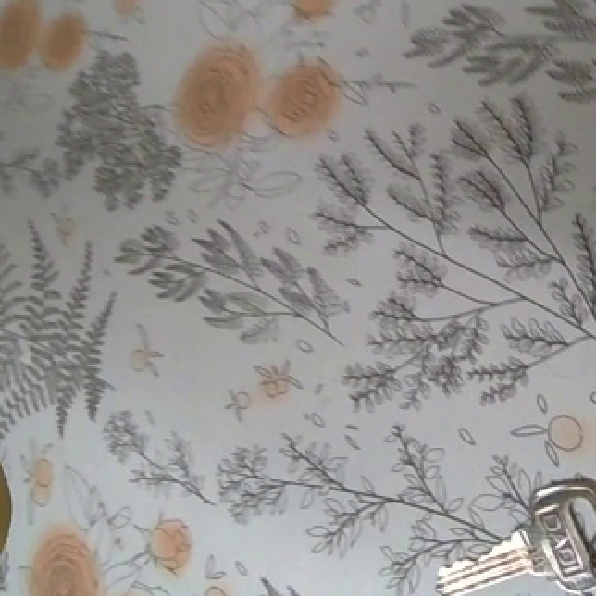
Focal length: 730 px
Which half of the picture would contain the tiny silvery metal key near (x=550, y=546), right or left, after a flip that keeps the left and right edges where they are?
=> right
If you were aiming the camera, would you swing it right or left to put the tiny silvery metal key near (x=550, y=546) dead centre?
=> right
